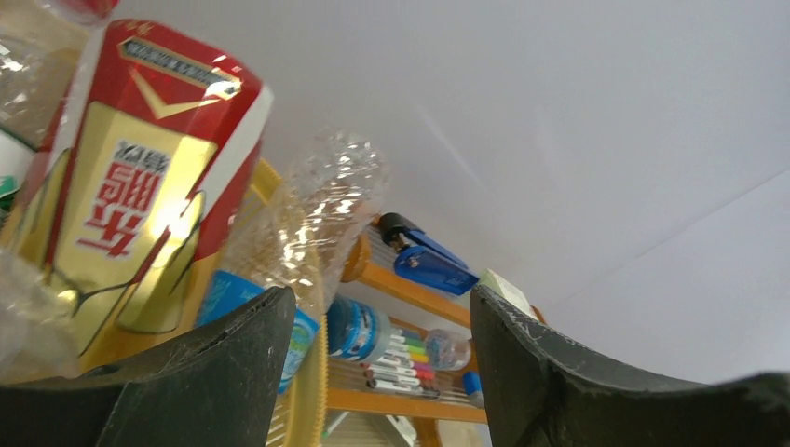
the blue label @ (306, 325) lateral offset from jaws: left by 4.1 cm
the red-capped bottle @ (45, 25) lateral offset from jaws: left by 13.1 cm
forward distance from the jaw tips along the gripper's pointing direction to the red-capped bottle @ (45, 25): 8.1 cm
